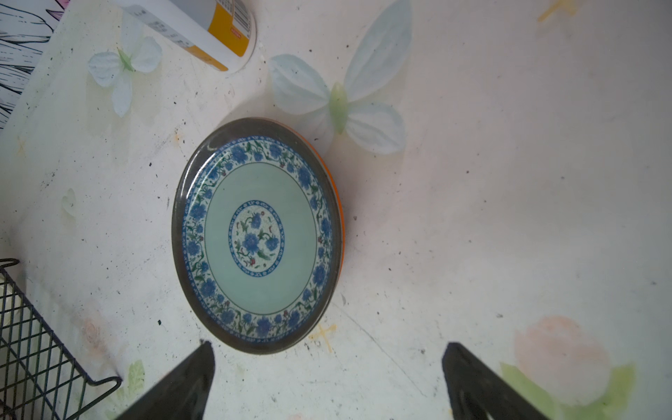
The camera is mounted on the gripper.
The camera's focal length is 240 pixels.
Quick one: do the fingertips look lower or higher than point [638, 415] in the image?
Higher
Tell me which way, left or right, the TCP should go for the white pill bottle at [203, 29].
Left
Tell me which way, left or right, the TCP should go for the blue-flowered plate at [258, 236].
Left
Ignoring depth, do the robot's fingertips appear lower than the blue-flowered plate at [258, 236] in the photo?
Yes
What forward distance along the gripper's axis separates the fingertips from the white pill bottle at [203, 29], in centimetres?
12.4 centimetres
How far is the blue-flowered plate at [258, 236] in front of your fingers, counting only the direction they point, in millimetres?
92 millimetres
